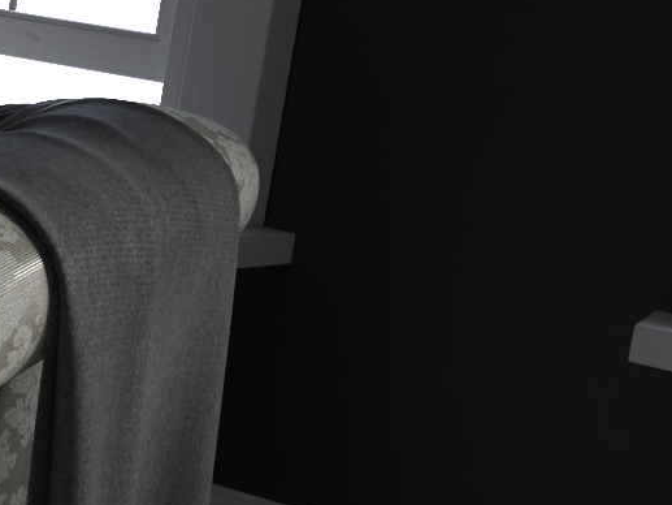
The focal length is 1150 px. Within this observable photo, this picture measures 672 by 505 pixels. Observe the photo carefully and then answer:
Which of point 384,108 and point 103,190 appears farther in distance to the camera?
point 384,108

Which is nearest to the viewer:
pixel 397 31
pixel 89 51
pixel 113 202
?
pixel 113 202

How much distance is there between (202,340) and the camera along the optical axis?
4.76 feet

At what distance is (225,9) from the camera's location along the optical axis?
2.40 metres

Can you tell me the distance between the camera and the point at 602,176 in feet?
7.39

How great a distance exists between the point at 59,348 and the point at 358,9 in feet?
4.80

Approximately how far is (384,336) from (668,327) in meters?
0.67

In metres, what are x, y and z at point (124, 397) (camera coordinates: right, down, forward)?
(-0.23, 0.15, 1.25)

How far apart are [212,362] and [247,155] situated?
1.04 feet

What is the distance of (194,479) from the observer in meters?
1.48

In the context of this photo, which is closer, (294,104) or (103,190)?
(103,190)

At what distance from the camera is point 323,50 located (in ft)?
8.11

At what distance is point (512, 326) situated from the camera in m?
2.33

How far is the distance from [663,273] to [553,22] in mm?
547

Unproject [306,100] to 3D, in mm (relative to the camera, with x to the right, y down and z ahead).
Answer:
(-63, -327, 2490)

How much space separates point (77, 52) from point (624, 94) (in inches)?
48.2

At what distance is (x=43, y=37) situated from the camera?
267cm

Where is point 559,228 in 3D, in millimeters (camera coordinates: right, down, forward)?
(449, -48, 2288)

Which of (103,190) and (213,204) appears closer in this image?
(103,190)

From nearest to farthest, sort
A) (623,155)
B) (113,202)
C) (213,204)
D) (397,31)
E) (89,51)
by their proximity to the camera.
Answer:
(113,202) → (213,204) → (623,155) → (397,31) → (89,51)

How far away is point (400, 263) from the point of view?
2.42 m

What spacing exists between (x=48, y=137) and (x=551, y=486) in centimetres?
139

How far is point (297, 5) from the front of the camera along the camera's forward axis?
2.46 metres
